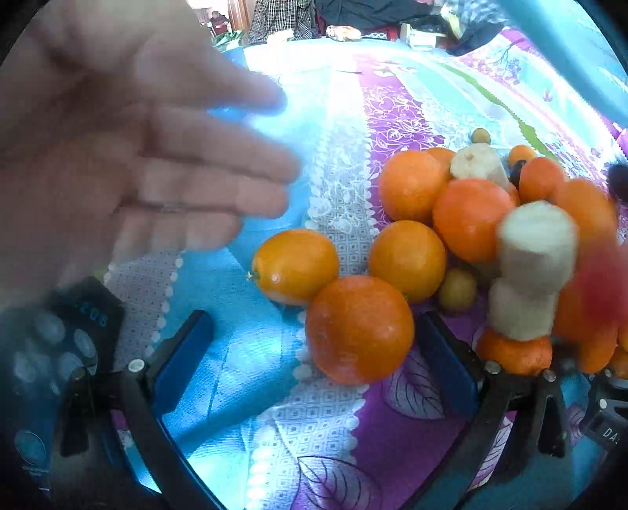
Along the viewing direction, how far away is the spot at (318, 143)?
approx. 17.8 cm
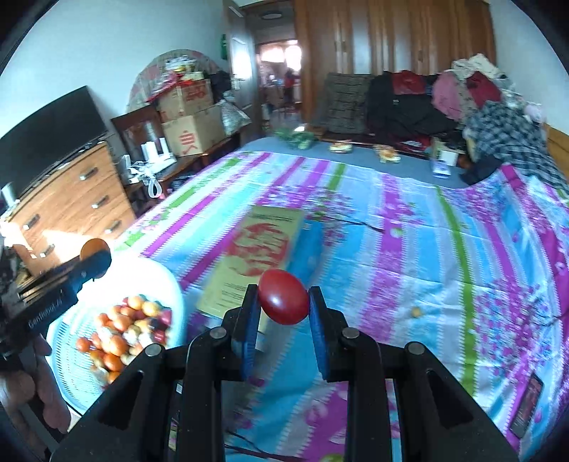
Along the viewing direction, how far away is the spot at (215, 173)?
approx. 90.7 cm
